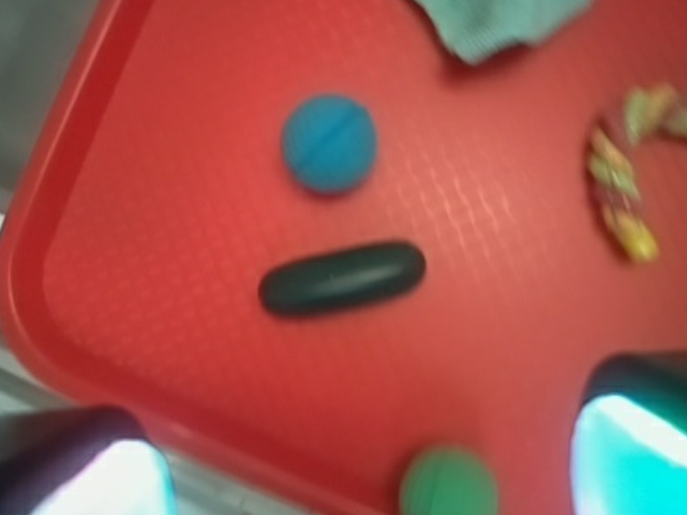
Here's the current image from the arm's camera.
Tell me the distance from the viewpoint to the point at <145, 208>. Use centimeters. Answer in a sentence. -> The camera depth at the point at <145, 208> is 26.6 cm.
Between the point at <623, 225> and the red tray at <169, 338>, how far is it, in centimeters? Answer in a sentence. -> The Euclidean distance from the red tray at <169, 338> to the point at <623, 225> measures 20.7 cm.
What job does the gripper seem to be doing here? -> It seems to be hovering over some small items, perhaps to pick one up.
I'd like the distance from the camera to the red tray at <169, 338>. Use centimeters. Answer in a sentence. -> In this image, the depth of the red tray at <169, 338> is roughly 26.2 cm.
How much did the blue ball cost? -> I can't tell the blue ball's price from a photo.
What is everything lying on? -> A red tray with a textured base
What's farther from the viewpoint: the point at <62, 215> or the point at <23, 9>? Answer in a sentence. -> In this photo, of the point at <62, 215> and the point at <23, 9>, the more distant one is the point at <23, 9>.
